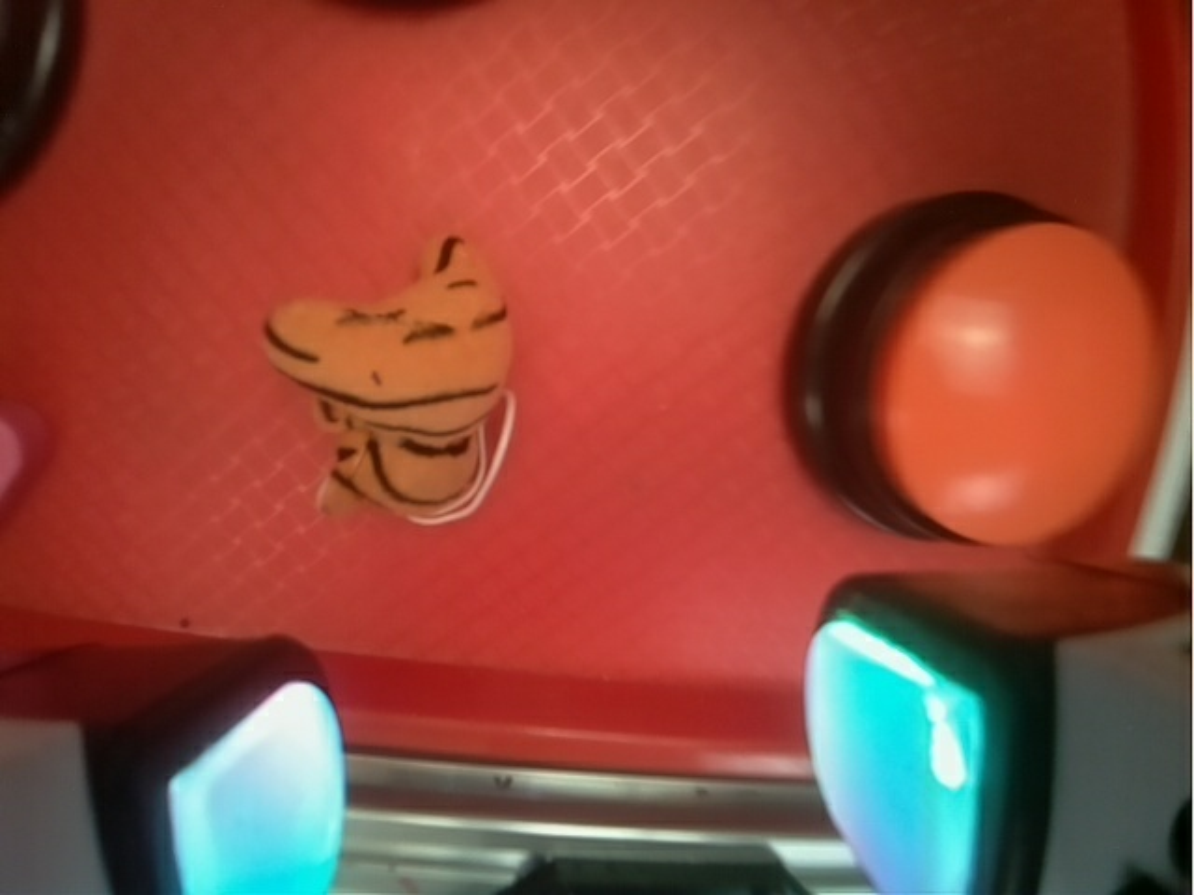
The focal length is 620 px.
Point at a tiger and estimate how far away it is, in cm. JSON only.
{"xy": [396, 399], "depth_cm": 10.8}
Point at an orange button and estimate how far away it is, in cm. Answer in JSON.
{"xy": [1008, 383], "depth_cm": 12.0}
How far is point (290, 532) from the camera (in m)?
0.154
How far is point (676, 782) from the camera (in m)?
0.169
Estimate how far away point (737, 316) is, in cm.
14.6
